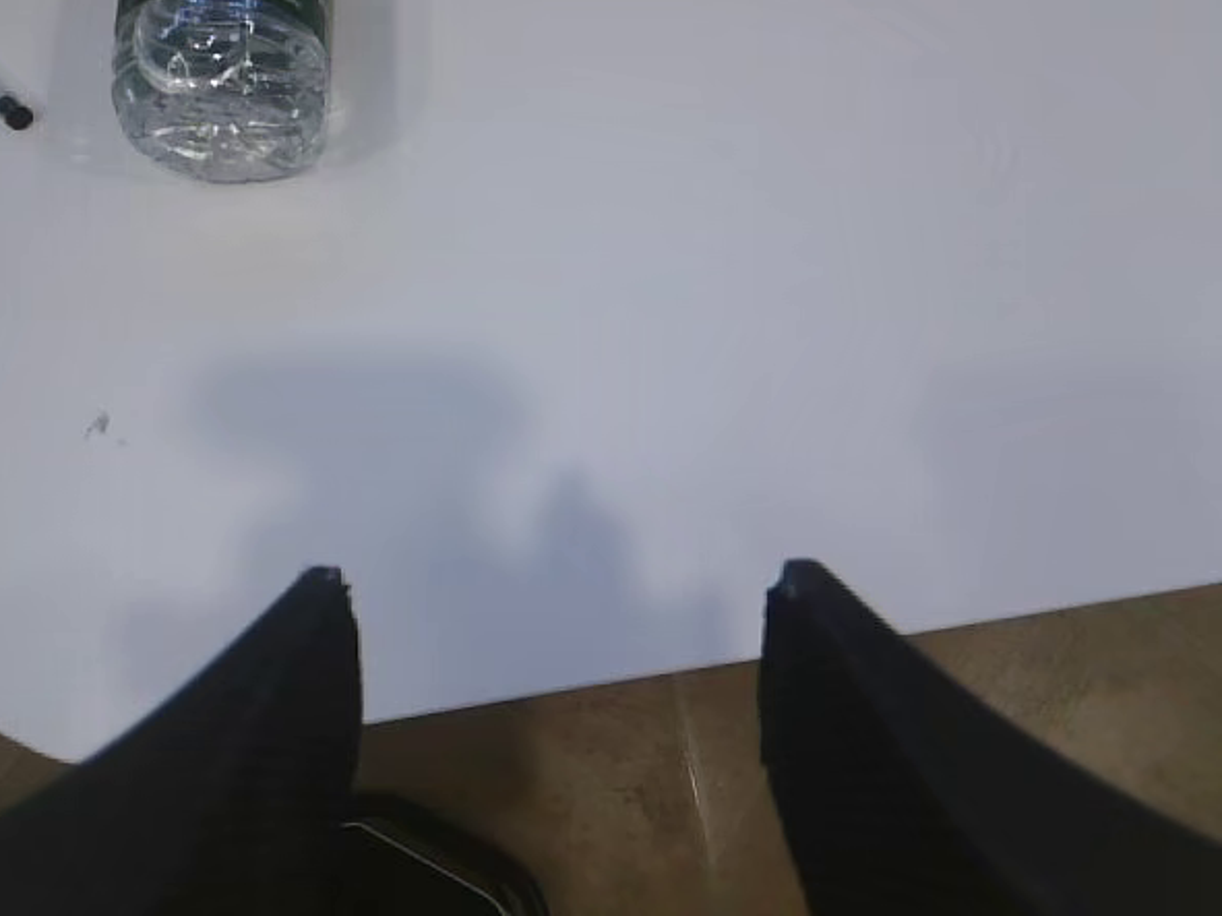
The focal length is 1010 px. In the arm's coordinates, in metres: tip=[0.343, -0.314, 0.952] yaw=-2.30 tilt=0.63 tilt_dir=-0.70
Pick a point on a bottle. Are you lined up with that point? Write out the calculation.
Bottle: at (224, 9)
Going straight down, the gripper lands at: (553, 588)
Error right in the image: about -0.091 m
Error up in the image: about 0.160 m
Image right, in the arm's axes = (cos(yaw), sin(yaw)) = (cos(-2.30), sin(-2.30)) = (-0.666, -0.746)
Image up, in the arm's axes = (-sin(yaw), cos(yaw)) = (0.746, -0.666)
Move = error right * image right + error up * image up = -0.091 * (-0.666, -0.746) + 0.160 * (0.746, -0.666) = (0.180, -0.039) m
New position = tip + move = (0.343, -0.314) + (0.180, -0.039) = (0.523, -0.353) m
Distance to move = sqrt(0.180^2 + (-0.039)^2) = 0.184 m
Lined up (within 0.02 m)? 0.184 >= 0.02, so no
